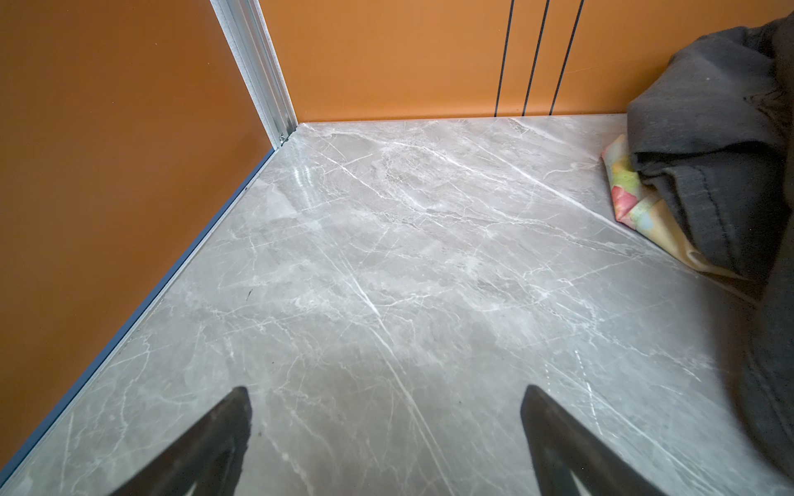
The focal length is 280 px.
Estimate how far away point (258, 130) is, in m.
0.441
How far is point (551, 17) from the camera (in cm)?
32.3
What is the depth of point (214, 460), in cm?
7.4
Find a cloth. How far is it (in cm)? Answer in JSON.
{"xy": [643, 212], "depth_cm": 20.9}
